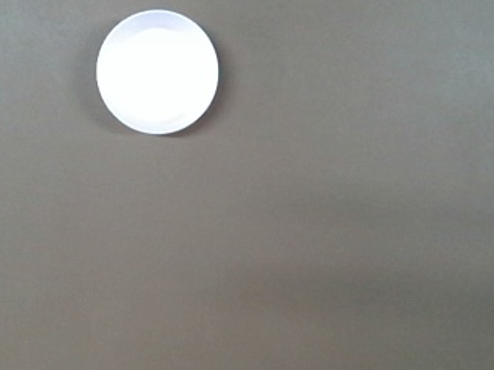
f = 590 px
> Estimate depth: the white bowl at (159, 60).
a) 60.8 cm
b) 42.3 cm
a
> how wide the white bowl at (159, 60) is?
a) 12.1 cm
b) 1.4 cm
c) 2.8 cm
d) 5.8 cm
a
